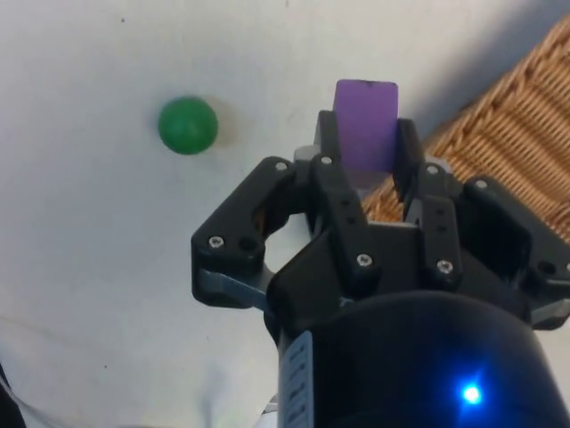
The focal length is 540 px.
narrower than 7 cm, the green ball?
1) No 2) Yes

2

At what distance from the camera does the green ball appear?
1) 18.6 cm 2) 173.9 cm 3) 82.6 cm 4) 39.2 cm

4

